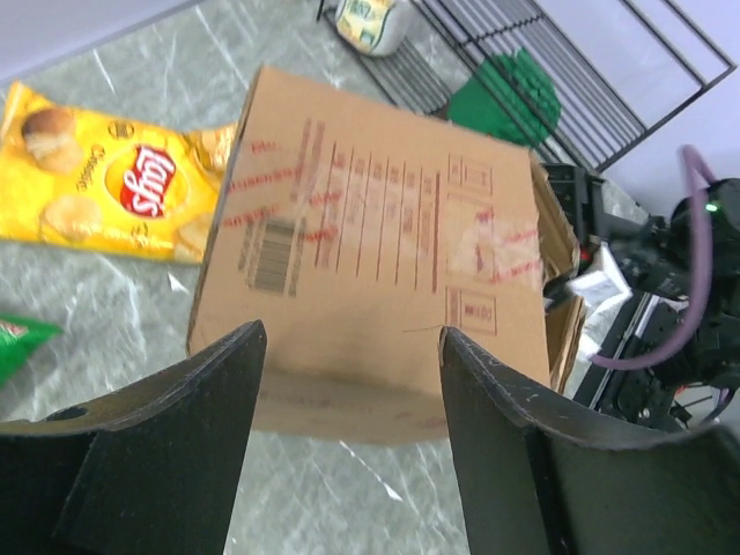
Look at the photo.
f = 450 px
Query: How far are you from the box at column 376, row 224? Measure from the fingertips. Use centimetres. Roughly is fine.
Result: Roughly 10cm.
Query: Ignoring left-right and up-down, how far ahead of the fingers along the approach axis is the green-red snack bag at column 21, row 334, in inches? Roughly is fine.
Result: Roughly 4in.
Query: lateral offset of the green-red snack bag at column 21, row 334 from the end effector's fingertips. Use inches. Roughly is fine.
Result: 10in to the left.
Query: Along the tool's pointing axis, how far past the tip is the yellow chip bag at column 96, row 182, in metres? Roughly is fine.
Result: Roughly 0.27m.
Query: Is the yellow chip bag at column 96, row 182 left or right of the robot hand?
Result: Left.
